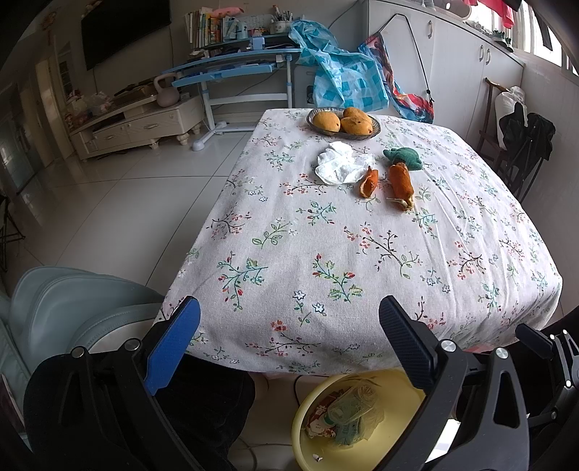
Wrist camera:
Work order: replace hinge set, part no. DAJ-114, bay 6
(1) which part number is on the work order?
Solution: The part number is DAJ-114.
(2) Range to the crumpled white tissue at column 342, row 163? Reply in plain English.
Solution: The range from the camera to the crumpled white tissue at column 342, row 163 is 0.289 m.
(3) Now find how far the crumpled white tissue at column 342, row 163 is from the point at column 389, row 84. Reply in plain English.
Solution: The actual distance between the point at column 389, row 84 and the crumpled white tissue at column 342, row 163 is close to 1.092 m.
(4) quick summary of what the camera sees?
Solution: A room with a table under a floral cloth, holding a bowl of yellow-orange fruit and a few small items, with furniture behind it and black gripper parts in the foreground.
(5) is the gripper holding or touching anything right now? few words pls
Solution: No, nothing held
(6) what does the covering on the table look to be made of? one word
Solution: Fabric
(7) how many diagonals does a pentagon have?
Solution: A pentagon has five diagonals.
